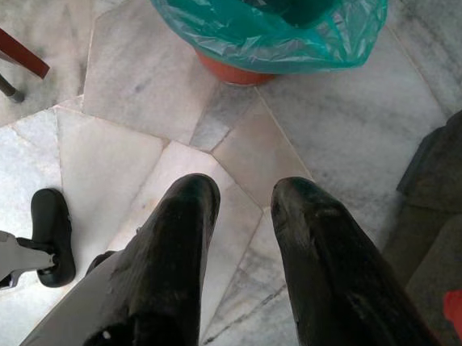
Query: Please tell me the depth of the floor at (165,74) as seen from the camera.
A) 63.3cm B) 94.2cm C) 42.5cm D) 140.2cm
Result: A
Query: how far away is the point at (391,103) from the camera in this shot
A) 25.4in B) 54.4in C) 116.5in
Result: A
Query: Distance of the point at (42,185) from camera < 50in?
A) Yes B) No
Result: A
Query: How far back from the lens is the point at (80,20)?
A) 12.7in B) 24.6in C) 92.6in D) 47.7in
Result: B
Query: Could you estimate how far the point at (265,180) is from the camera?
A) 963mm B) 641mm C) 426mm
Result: B
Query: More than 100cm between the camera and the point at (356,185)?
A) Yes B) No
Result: B
